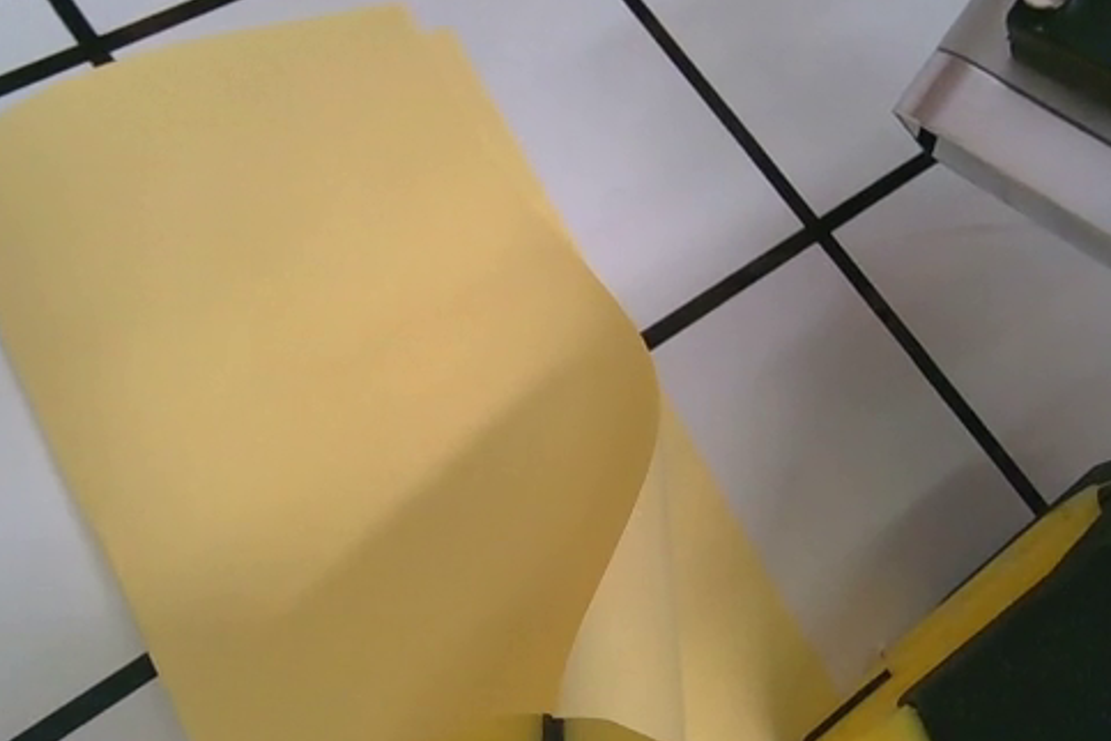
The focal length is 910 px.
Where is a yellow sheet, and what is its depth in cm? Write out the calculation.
Location: (343, 396)
Opposite edges: (123, 586), (633, 330)
Apparent span = √((633 - 123)² + (586 - 330)²) = 571 px
Physical span ≈ 9.6 cm
Depth = focal length · physical span / apparent span = 910 · 9.6 / 571 = 15.3 cm
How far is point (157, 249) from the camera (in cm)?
15.4
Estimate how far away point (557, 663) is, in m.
0.15
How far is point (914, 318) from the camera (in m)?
0.18
